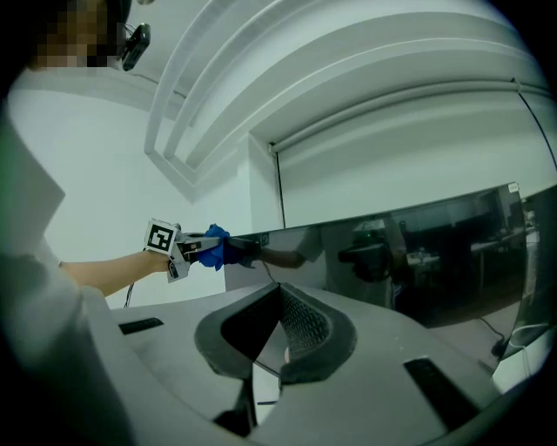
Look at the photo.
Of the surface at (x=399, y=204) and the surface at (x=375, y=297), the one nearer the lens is the surface at (x=375, y=297).
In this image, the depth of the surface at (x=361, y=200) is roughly 0.493 meters.
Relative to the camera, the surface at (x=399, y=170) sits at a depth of 0.399 meters.
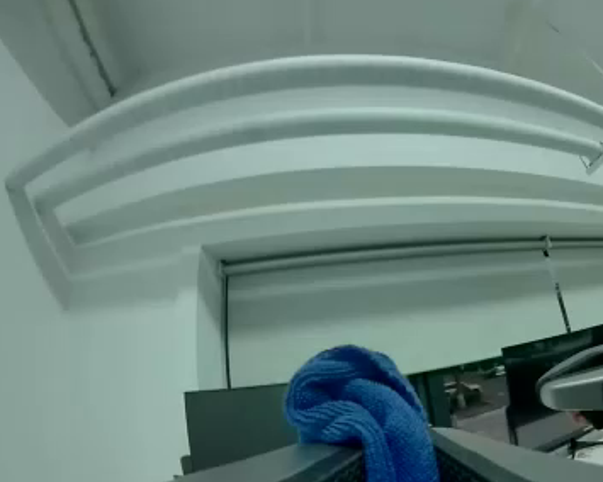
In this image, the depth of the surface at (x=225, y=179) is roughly 1.161 meters.
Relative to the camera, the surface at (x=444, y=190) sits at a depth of 1.101 meters.
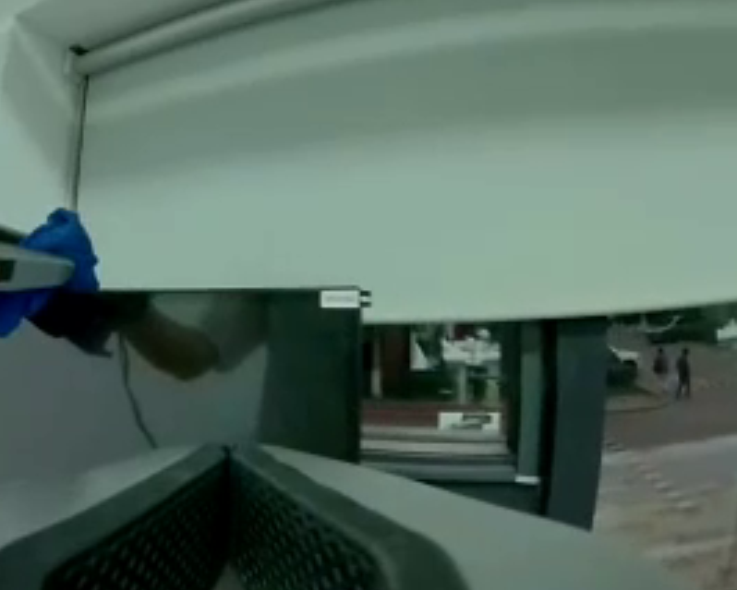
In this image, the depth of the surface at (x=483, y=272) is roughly 0.628 meters.
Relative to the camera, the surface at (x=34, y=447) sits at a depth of 0.286 meters.
